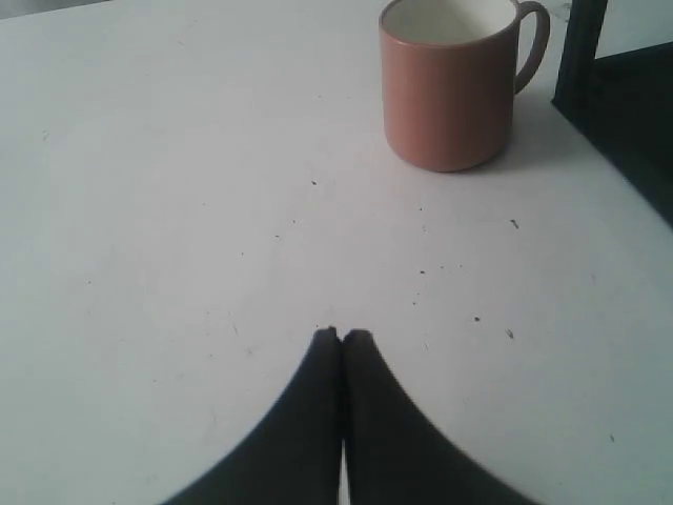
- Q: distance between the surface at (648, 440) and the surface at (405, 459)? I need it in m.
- Approximately 0.186 m.
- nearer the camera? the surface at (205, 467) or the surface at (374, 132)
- The surface at (205, 467).
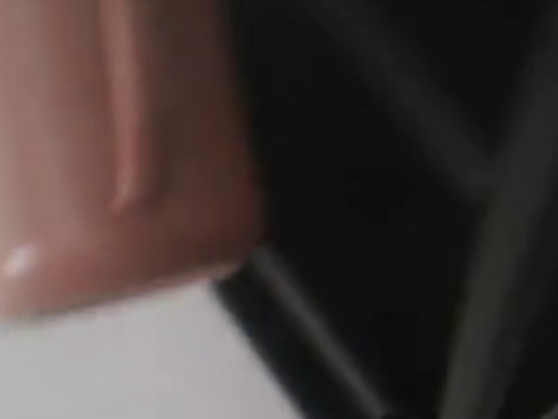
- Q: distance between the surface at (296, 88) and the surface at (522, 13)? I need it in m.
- Approximately 0.087 m.
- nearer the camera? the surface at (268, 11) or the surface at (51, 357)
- The surface at (268, 11).
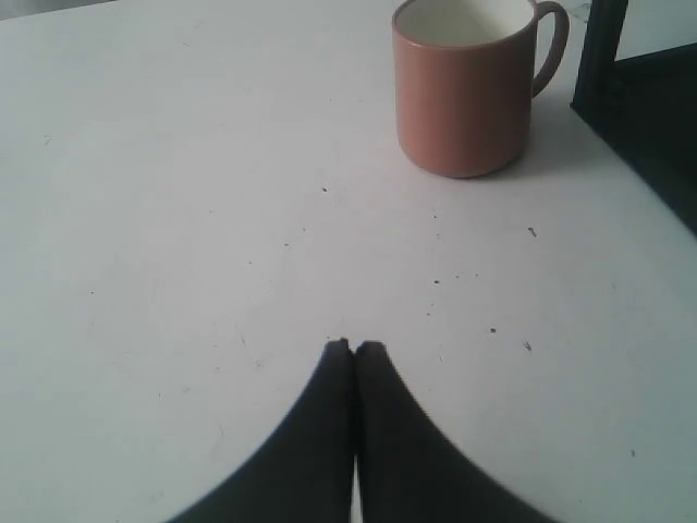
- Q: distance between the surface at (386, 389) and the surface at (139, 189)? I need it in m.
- Approximately 0.325 m.
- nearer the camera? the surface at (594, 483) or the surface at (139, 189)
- The surface at (594, 483).
